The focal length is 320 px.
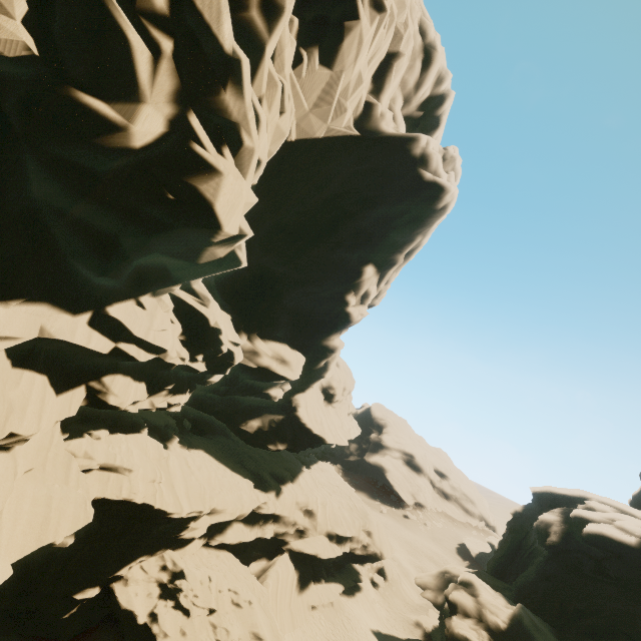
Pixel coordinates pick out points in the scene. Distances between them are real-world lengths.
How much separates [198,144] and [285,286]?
18477 mm

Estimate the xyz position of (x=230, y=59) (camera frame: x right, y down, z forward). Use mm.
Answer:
(-1973, -5743, 7055)

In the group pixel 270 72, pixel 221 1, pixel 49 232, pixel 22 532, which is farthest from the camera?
pixel 270 72

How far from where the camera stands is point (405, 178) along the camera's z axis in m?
23.3

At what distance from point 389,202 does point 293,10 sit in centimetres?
1336

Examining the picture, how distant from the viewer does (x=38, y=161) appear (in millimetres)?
6387

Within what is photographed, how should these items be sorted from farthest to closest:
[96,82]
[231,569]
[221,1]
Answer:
1. [231,569]
2. [221,1]
3. [96,82]

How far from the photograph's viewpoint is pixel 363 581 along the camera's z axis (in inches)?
1400

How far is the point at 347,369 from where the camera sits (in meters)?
43.1

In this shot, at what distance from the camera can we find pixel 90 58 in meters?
5.75

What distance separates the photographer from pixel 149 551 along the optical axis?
17.5m

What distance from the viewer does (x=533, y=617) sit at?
828 inches

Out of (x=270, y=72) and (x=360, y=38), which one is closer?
(x=270, y=72)

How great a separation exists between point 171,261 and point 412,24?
23.3m

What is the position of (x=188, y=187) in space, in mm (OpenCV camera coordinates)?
(-2938, -2960, 7148)

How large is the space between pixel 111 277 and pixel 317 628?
31170mm

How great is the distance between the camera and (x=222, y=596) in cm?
1759

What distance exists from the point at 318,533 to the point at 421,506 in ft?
170

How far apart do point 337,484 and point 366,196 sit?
34.5 metres

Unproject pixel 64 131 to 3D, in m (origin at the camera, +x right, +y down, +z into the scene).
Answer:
(-4.84, -3.57, 6.06)

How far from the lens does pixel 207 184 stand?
725 cm

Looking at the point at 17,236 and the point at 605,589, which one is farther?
the point at 605,589

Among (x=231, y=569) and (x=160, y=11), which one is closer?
(x=160, y=11)
